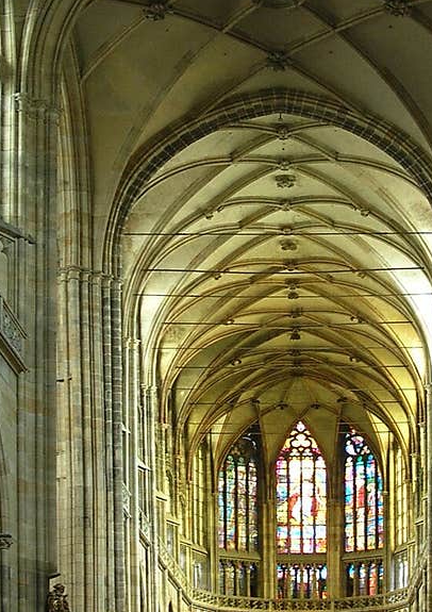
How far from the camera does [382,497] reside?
2812 inches

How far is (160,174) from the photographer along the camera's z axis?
44.4 metres

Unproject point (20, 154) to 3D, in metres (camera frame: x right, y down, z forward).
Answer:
(-3.23, -2.50, 32.21)

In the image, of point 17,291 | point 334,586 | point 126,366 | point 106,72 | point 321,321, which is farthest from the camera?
point 334,586

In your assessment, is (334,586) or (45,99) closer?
(45,99)

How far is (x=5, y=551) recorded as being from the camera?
29.5m

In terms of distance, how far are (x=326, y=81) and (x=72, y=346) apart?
25.9 ft

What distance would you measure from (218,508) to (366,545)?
224 inches

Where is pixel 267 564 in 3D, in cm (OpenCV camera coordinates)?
(190, 950, 7169)

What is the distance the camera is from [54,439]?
3281 cm

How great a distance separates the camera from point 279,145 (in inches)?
1804

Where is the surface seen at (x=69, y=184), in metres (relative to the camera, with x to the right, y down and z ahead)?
(-3.13, -2.60, 41.59)

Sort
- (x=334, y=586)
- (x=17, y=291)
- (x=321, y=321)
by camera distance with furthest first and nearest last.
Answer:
(x=334, y=586)
(x=321, y=321)
(x=17, y=291)

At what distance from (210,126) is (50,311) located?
10.6 m

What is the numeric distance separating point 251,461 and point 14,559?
42.7 meters

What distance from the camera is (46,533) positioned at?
104 feet

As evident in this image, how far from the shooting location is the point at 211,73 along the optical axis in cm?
4120

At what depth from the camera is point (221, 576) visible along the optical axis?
231 ft

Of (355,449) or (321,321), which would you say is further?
(355,449)

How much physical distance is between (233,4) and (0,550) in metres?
14.2

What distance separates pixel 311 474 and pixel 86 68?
1407 inches

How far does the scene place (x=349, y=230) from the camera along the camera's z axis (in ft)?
165

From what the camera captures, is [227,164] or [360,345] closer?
[227,164]
